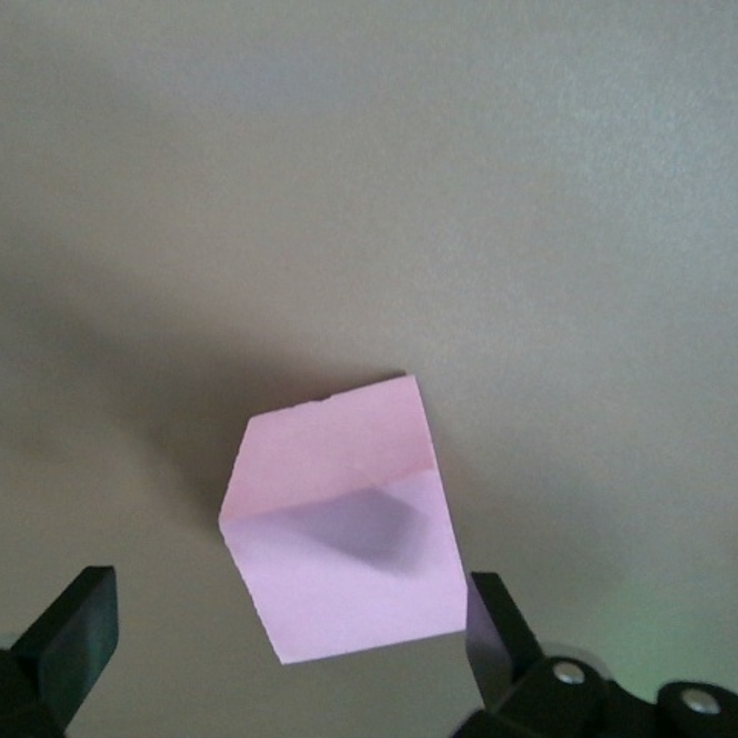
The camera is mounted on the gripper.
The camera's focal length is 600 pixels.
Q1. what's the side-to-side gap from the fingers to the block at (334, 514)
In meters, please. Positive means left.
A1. -0.011

